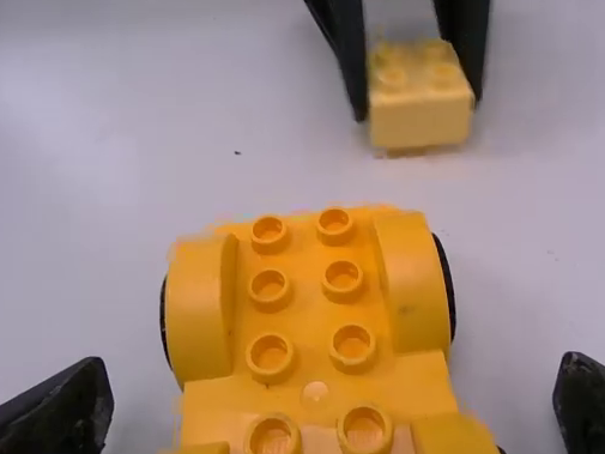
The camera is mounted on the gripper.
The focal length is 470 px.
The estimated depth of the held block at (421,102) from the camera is 15 cm.
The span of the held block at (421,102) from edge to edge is 3 cm.
